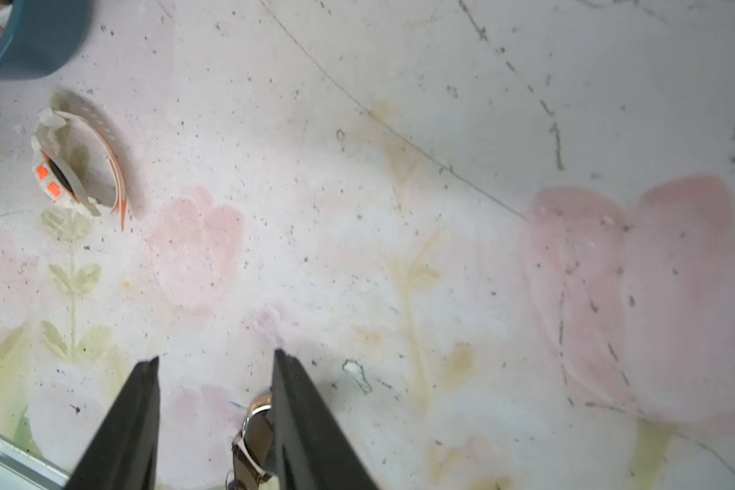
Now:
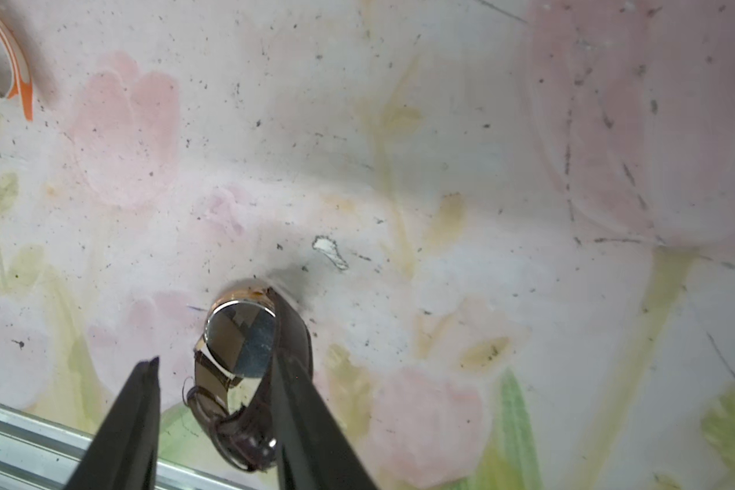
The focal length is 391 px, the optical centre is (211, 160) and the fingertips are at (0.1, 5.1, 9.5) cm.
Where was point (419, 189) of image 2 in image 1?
[436, 334]
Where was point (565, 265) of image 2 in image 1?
[560, 421]
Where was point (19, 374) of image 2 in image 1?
[70, 437]
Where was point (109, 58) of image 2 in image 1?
[191, 189]
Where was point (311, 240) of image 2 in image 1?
[342, 362]
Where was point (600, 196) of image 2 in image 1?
[589, 367]
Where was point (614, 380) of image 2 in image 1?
out of view
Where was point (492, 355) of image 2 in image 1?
out of view
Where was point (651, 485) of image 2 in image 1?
out of view
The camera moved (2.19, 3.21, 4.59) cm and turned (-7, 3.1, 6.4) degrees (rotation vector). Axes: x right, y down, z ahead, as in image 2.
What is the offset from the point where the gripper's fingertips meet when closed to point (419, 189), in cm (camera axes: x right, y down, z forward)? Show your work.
In image 1: (436, 334)
Lens distortion: small, but non-square pixels can throw off triangulation
Estimated depth ~ 15.5 cm
Right of the camera = (x - centre x) * depth / focal length = (419 - 211) * 15.5 / 391 = 8.2 cm
Down from the camera = (y - centre y) * depth / focal length = (189 - 160) * 15.5 / 391 = 1.1 cm
Offset = (right, down, depth) - fingertips = (8.2, 1.1, 15.5) - (0.1, 5.1, 9.5) = (8.1, -4.0, 6.0) cm
If I closed now, would that point be between the fingertips? no
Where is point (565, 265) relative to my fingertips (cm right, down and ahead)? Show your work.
In image 1: (560, 421)
Lens distortion: small, but non-square pixels can throw off triangulation
Estimated depth ~ 15.0 cm
Right of the camera ~ 13.6 cm
Down from the camera ~ 3.8 cm
Offset = (right, down, depth) - fingertips = (13.6, 3.8, 15.0) - (0.1, 5.1, 9.5) = (13.5, -1.3, 5.5) cm
If I closed now, would that point be between the fingertips? no
